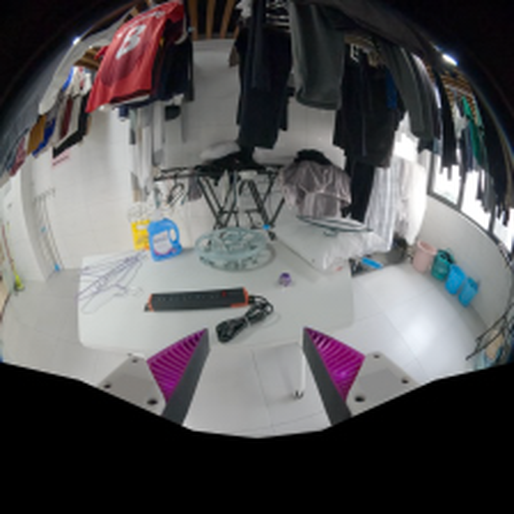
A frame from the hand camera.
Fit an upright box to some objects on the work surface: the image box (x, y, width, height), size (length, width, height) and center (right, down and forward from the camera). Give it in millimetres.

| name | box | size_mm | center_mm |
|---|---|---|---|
| black power strip | [145, 289, 105, 23] | [340, 45, 44] | [-197, 148, 607] |

